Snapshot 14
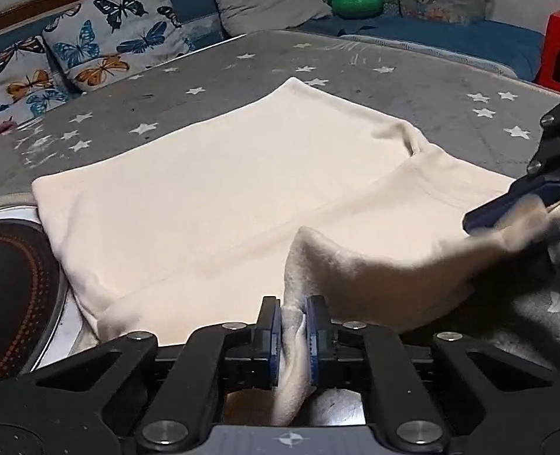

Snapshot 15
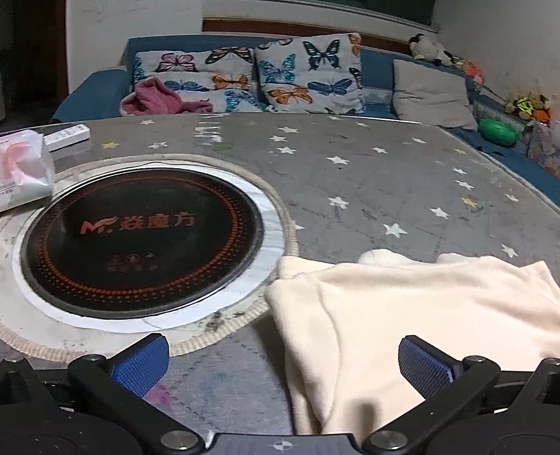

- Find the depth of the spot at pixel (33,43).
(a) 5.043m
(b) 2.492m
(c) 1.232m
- b
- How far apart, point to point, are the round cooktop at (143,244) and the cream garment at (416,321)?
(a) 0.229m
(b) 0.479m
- a
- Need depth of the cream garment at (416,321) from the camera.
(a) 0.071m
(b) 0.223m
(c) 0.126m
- b
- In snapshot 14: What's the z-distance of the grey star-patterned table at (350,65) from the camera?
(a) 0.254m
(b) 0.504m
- b
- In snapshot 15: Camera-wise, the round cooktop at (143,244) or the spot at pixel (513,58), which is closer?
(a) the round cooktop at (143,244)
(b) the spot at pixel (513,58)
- a
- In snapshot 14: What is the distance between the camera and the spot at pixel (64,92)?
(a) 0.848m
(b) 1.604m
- b
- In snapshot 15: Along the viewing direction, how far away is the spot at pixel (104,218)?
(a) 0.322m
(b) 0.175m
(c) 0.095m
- a
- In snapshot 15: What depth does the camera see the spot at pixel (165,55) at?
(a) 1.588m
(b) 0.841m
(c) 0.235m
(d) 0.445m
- a
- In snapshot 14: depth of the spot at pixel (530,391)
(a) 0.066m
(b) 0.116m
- a
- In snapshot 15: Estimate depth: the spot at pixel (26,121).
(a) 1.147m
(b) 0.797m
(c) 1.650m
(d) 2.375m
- d
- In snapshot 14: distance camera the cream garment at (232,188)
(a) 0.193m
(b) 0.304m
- b
